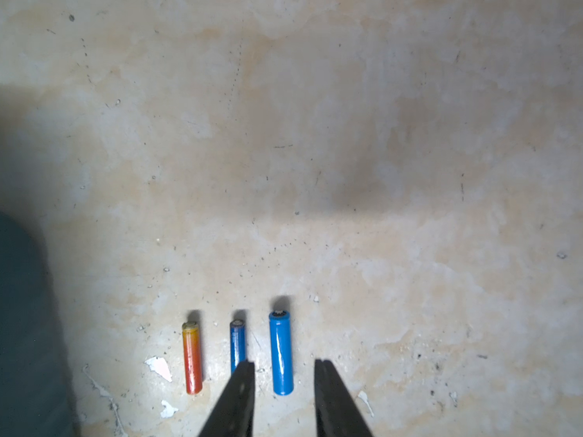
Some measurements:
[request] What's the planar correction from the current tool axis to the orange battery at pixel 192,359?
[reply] 0.052 meters left / 0.058 meters down
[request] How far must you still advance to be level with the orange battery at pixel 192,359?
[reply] around 0.052 meters
